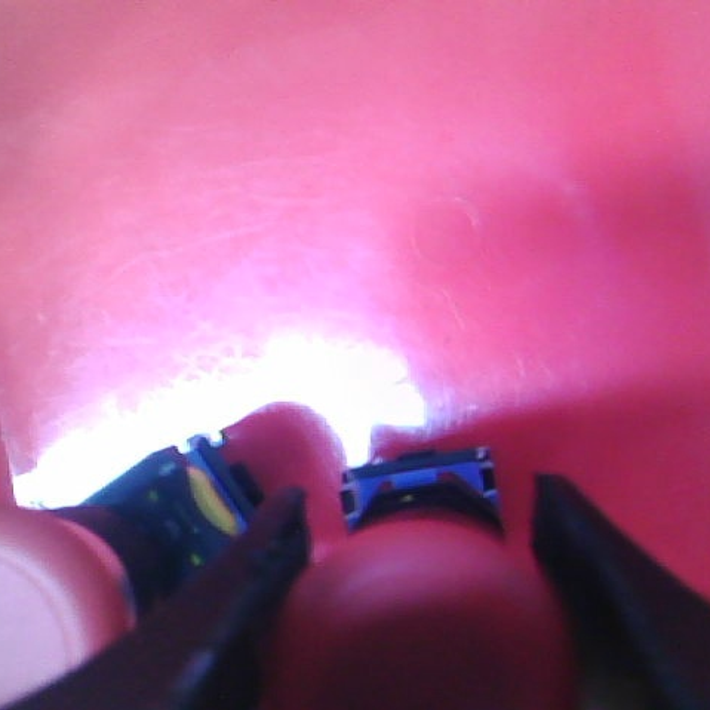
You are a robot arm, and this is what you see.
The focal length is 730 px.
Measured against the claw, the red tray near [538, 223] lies right.
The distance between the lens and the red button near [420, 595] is three inches.
